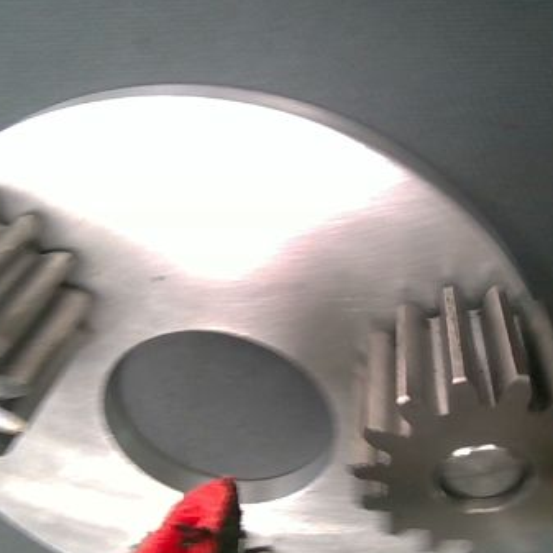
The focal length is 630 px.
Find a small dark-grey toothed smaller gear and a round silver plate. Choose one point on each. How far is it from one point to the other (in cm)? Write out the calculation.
Small dark-grey toothed smaller gear: pixel (475, 402), depth: about 9.5 cm
Round silver plate: pixel (251, 217), depth: about 10.7 cm
Difference across the image: about 4.7 cm
Depth difference = 10.7 - 9.5 = 1.2 cm
Total distance = sqrt(difference across the image^2 + depth difference^2) = sqrt(4.7^2 + 1.2^2) = 4.9 cm
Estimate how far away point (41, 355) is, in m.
0.102
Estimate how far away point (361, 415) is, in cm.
10.3
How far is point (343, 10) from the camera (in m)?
0.095
